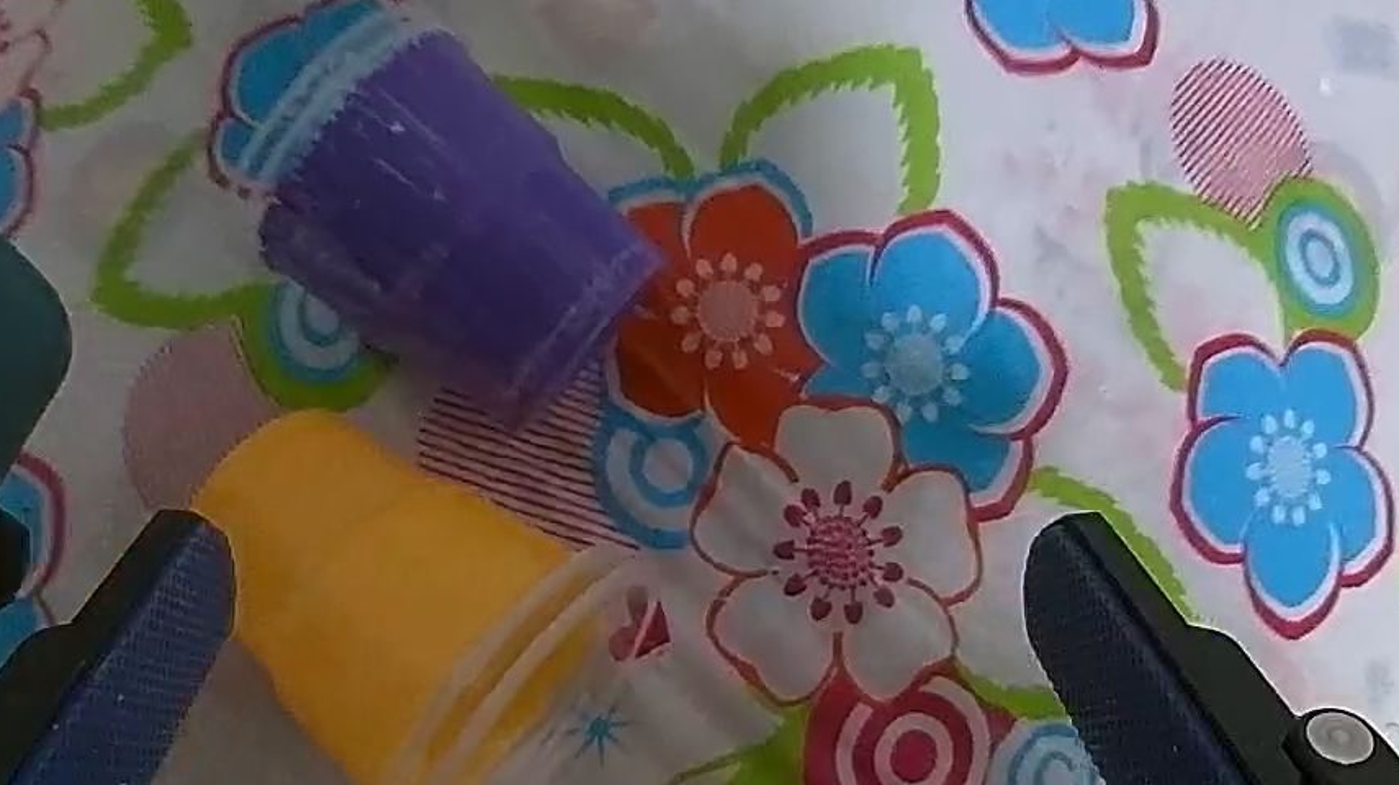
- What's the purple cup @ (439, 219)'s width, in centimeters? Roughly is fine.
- My estimate is 8 centimeters.
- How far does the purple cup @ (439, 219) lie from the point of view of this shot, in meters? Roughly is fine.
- About 0.20 meters.
